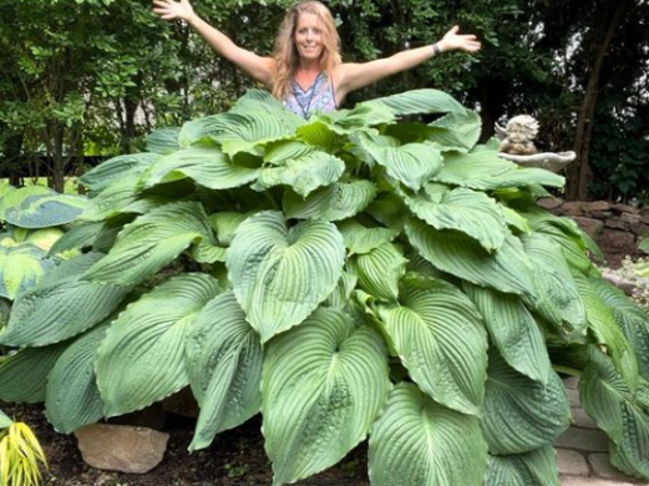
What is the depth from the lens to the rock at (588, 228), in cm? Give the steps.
Opposite edges: (568, 216), (595, 238)
Actual size parallel to the image plane ≈ 27.8 cm
Size in the image = sqrt((595 - 568)^2 + (238 - 216)^2) = 35 px
Focal length ≈ 680 px
Distance = focal length * actual size / size in the image = 680 * 27.8 / 35 = 540.1 cm
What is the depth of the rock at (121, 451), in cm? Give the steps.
Opposite edges: (74, 435), (167, 445)
Actual size parallel to the image plane ≈ 28.7 cm
Size in the image = sqrt((167 - 74)^2 + (445 - 435)^2) = 94 px
Distance = focal length * actual size / size in the image = 680 * 28.7 / 94 = 207.6 cm
